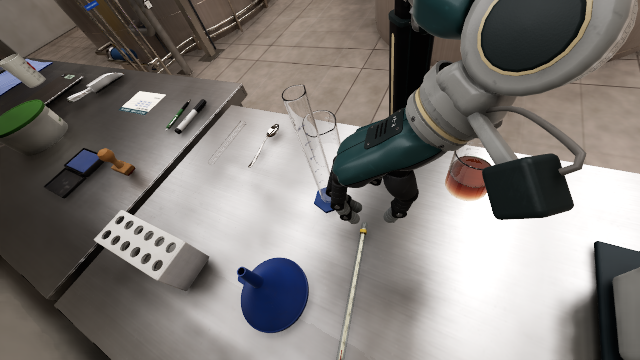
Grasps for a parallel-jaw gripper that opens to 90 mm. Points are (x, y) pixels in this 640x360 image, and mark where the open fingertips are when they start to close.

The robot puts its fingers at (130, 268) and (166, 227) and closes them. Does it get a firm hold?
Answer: Yes

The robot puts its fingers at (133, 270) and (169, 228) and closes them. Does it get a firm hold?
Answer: Yes

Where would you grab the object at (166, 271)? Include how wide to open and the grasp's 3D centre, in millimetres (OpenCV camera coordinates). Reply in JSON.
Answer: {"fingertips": [[131, 269], [165, 226]], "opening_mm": 89, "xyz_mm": [-317, 124, 478]}

